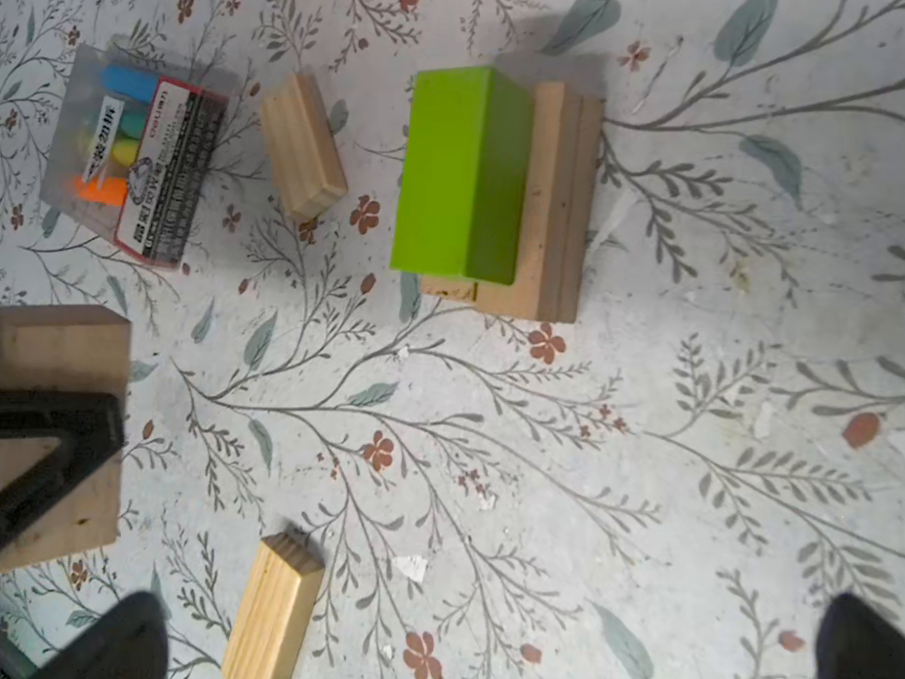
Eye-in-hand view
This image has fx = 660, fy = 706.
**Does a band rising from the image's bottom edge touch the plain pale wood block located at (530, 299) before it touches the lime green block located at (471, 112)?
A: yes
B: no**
A

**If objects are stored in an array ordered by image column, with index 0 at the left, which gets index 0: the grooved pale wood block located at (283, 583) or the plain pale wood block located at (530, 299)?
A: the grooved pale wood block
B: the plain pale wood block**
A

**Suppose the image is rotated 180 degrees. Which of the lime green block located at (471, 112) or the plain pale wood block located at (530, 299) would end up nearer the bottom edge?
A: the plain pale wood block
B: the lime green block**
B

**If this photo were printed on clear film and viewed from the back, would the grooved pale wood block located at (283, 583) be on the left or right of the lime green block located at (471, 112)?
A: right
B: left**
A

